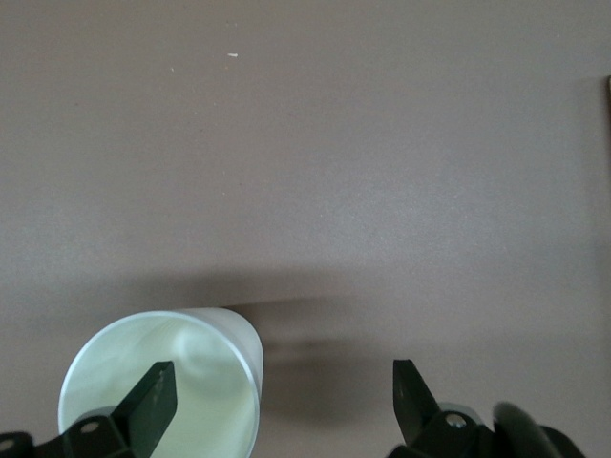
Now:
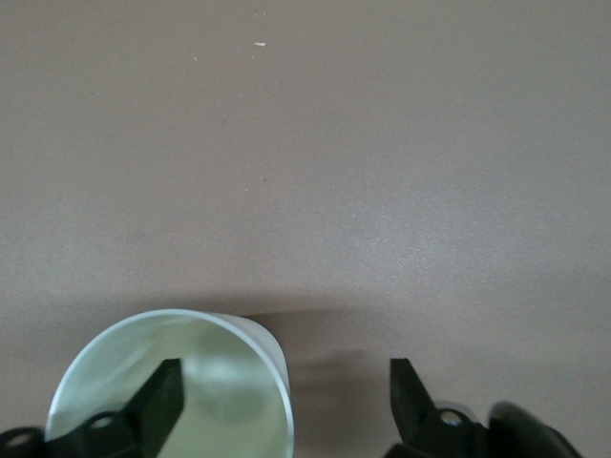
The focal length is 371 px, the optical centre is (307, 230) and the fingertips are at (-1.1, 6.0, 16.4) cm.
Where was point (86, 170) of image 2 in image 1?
[75, 177]
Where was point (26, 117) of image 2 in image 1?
[15, 128]
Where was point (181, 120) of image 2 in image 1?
[162, 129]
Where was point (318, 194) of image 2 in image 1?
[289, 196]
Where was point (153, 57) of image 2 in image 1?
[132, 69]
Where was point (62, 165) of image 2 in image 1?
[53, 173]
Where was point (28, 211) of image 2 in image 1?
[24, 216]
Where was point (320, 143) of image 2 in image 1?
[290, 149]
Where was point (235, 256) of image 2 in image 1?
[215, 253]
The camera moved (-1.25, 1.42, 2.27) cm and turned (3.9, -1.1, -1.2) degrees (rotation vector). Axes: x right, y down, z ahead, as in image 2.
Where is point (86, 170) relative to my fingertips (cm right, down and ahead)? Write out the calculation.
Same point in image 1: (75, 177)
Lens distortion: small
Corrected for the turn = (75, 177) rotated by (-3.9, 1.1, 1.2) degrees = (87, 198)
Parallax in y = 198 - 170 = 28 px
Pixels from centre = 198 - 230 = -32 px
Depth = (focal length · move down - pixels from centre · move ahead) / parallax = (371 · 1.42 - (-32) · 2.27) / 28 = (526.82 - (-72.64)) / 28 = 599.46 / 28 = 21.4 cm
Right of the camera ≈ -12.9 cm
Down from the camera ≈ -3.5 cm
Offset = (right, down, depth) - fingertips = (-12.9, -3.5, 21.4) - (-1.1, 6.0, 16.4) = (-11.8, -9.5, 5.0) cm
Between the fingers? no
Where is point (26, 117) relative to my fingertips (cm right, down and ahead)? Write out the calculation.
Same point in image 1: (15, 128)
Lens distortion: small
Corrected for the turn = (15, 128) rotated by (-3.9, 1.1, 1.2) degrees = (33, 150)
Parallax in y = 150 - 117 = 33 px
Pixels from centre = 150 - 230 = -80 px
Depth = (focal length · move down - pixels from centre · move ahead) / parallax = (371 · 1.42 - (-80) · 2.27) / 33 = (526.82 - (-181.6)) / 33 = 708.42 / 33 = 21.5 cm
Right of the camera ≈ -16.5 cm
Down from the camera ≈ -6.6 cm
Offset = (right, down, depth) - fingertips = (-16.5, -6.6, 21.5) - (-1.1, 6.0, 16.4) = (-15.4, -12.6, 5.1) cm
Between the fingers? no
